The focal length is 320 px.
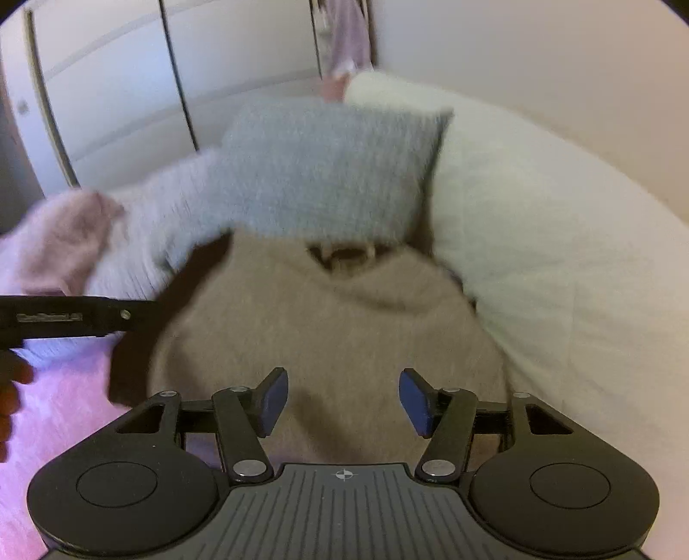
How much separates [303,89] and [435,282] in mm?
1849

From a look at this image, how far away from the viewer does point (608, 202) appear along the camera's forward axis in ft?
0.844

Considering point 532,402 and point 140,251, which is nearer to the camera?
point 532,402

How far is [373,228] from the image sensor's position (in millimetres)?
480

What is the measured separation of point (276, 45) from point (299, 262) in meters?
1.804

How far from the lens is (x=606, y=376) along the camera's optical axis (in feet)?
0.752

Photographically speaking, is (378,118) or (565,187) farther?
(378,118)

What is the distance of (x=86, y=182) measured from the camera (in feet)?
4.855

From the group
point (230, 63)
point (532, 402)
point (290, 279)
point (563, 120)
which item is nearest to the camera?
point (532, 402)

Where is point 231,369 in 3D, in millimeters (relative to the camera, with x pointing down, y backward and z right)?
(51, -218, -81)

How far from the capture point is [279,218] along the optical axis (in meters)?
0.479

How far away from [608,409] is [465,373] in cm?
18.3

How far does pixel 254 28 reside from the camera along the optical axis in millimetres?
1268

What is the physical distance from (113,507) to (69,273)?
2.346 feet

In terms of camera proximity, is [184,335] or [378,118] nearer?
[184,335]

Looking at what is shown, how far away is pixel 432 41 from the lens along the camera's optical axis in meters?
0.625

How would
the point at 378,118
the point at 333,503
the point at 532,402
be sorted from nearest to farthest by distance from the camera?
1. the point at 333,503
2. the point at 532,402
3. the point at 378,118

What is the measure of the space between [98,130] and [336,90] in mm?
1477

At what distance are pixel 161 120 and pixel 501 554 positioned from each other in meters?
2.087

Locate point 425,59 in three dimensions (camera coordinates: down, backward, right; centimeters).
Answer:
(-67.5, -70.3, 23.2)

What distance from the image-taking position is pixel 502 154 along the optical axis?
382 mm

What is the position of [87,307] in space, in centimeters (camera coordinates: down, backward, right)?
(0.7, -19.7, -20.4)

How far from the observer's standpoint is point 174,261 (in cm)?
54.3
